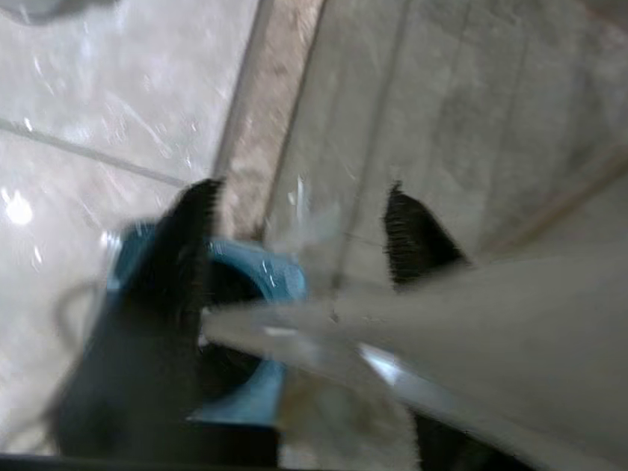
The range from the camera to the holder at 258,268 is 25.5 centimeters.
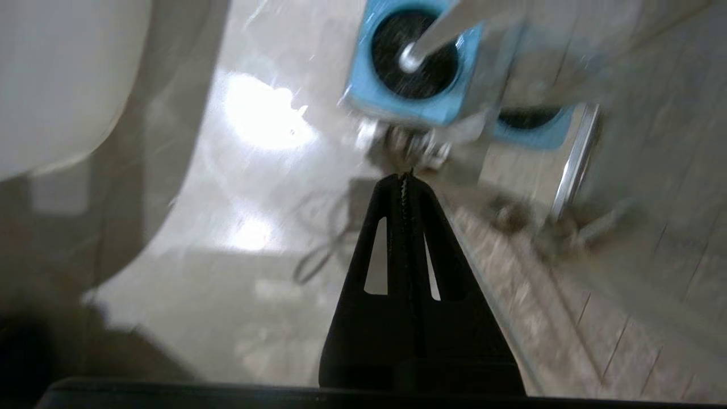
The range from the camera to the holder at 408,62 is 31.9 centimeters.
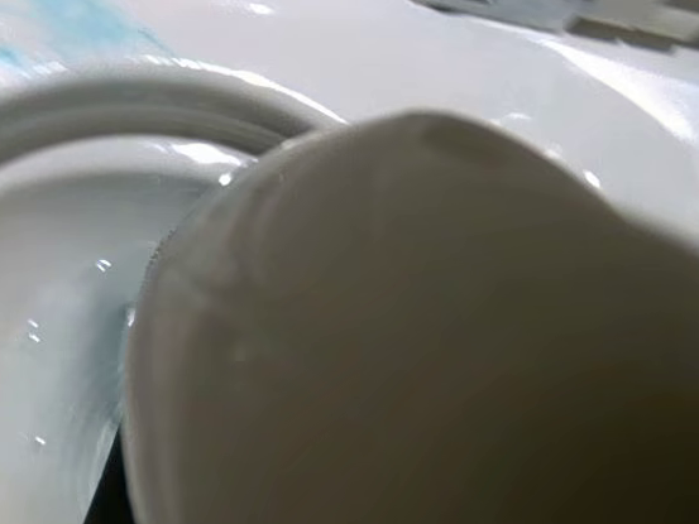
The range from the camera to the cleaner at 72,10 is 28.7 centimeters.
